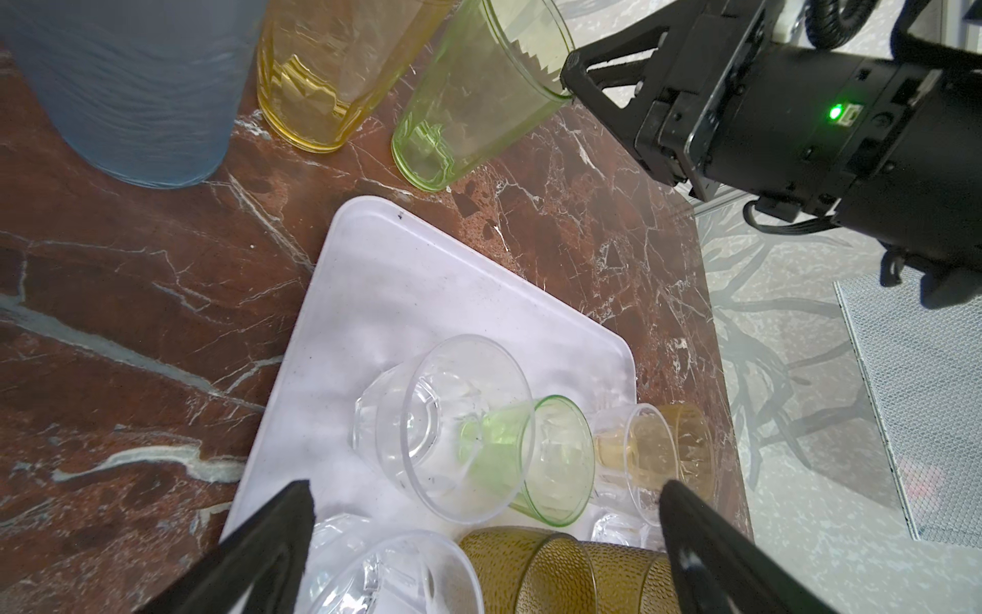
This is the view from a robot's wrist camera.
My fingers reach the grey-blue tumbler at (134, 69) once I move 12.1 cm to the left, 10.2 cm up and 7.7 cm forward.
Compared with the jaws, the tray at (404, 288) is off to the left.
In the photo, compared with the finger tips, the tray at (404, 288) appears higher.
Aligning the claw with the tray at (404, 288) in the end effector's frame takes 6.4 cm to the left and 2.1 cm down.
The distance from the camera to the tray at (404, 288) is 26.4 cm.
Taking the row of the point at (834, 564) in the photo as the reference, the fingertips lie above it.
